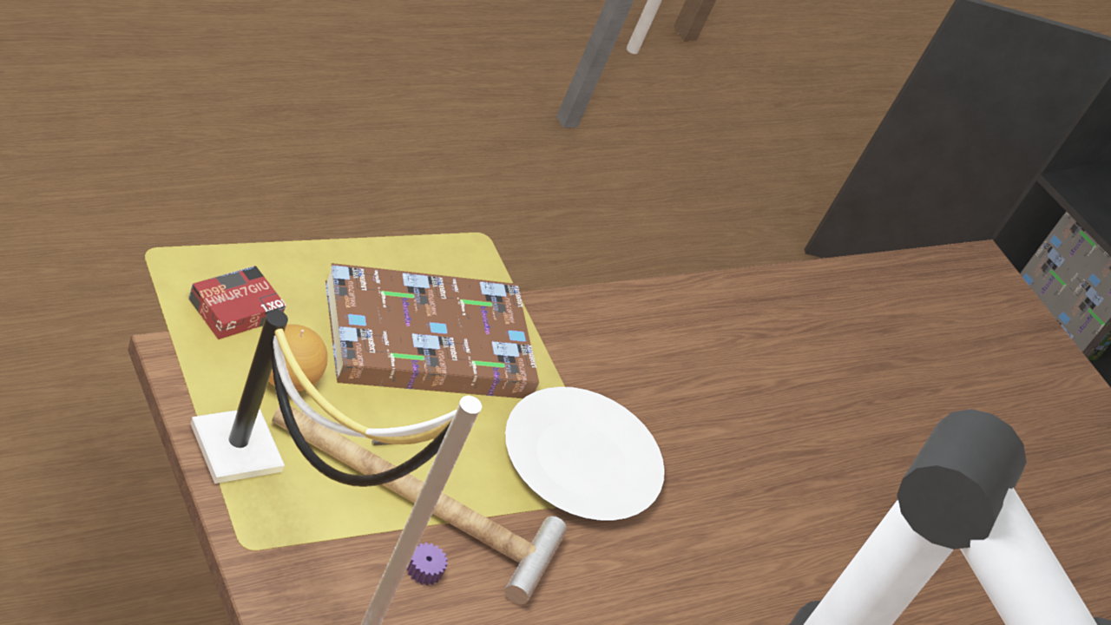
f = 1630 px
Ignore everything else; how wide is the plate at x=584, y=453?
(A) 0.27 m
(B) 0.19 m
(B) 0.19 m
What is the distance between the camera and the box at x=235, y=301?
(A) 3.11 m
(B) 1.83 m
(C) 5.29 m
(B) 1.83 m
Estimate the physical length of the book at x=429, y=332 from the picture.
(A) 0.05 m
(B) 0.24 m
(C) 0.02 m
(D) 0.11 m
(B) 0.24 m
Measured side to side, is the box at x=235, y=301 larger than 0.2 m?
(A) No
(B) Yes
(A) No
How far is the plate at x=584, y=453 from me, looking through this camera?
(A) 1.88 m
(B) 3.08 m
(A) 1.88 m
In this picture, how far from the camera is the gear at x=427, y=564?
(A) 0.32 m
(B) 1.68 m
(C) 0.97 m
(D) 0.56 m
(B) 1.68 m
